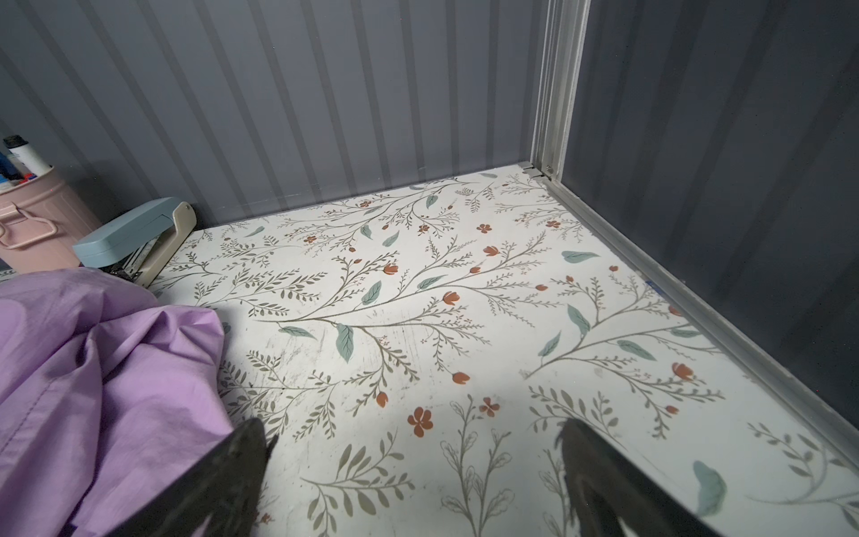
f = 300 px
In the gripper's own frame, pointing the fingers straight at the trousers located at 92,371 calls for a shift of 23.4 cm left and 7.3 cm down.
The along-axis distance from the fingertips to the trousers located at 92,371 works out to 9.6 cm.
